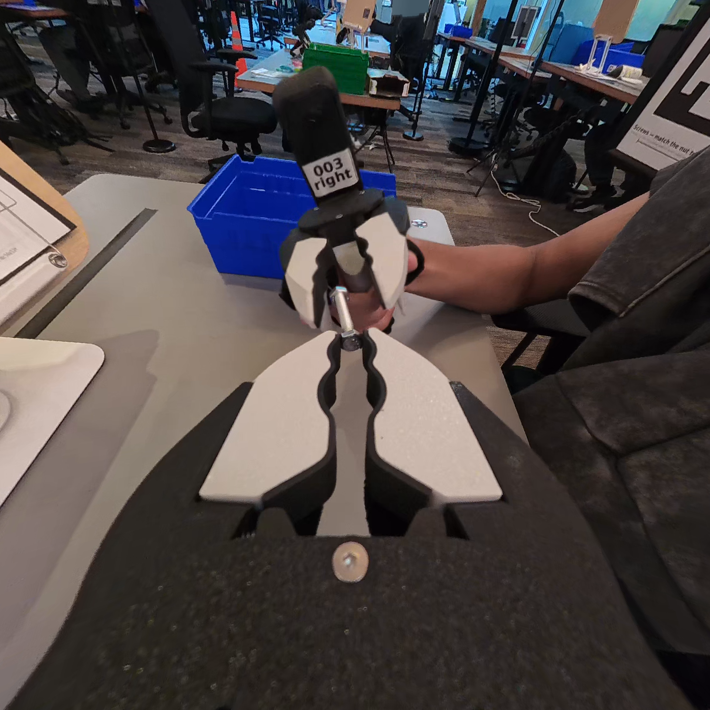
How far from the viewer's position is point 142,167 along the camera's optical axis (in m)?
2.298

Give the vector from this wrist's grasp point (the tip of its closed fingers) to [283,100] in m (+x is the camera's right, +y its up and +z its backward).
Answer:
(-0.046, 0.156, -0.051)

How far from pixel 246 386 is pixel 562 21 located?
12.188 feet

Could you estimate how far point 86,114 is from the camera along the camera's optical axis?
9.457ft

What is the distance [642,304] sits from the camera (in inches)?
11.85

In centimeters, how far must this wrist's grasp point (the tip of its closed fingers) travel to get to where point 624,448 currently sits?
30.7

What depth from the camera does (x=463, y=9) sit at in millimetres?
4755

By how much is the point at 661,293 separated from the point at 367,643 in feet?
1.308

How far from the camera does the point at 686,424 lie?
250 millimetres

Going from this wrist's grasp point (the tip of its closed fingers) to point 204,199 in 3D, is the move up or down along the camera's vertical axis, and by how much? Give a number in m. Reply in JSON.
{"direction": "up", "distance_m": 0.208}

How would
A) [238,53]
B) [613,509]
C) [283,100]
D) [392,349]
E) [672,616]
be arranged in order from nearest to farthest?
1. [392,349]
2. [283,100]
3. [672,616]
4. [613,509]
5. [238,53]

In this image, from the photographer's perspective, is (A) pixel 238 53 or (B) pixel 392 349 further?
(A) pixel 238 53

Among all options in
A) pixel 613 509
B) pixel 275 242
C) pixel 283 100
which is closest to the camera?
pixel 283 100

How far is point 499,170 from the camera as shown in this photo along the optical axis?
302.7cm

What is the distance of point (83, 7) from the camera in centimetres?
220.3

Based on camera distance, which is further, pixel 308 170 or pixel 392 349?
pixel 308 170

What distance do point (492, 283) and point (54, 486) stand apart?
515 millimetres

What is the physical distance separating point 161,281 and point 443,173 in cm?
312.0

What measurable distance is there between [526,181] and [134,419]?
3.392m

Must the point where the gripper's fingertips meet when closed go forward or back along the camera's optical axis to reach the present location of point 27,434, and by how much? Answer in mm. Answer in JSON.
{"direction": "forward", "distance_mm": 137}

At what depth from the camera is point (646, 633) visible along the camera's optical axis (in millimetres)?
241

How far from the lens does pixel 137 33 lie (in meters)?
2.599

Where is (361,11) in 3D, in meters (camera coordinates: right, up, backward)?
(0.037, 2.100, -1.822)

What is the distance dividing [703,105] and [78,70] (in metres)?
4.245

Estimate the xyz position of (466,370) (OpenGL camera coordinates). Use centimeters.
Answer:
(14.6, -2.0, -38.9)

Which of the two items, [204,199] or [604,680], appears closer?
[604,680]

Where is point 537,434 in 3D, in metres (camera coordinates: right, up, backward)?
(0.213, -0.093, -0.348)
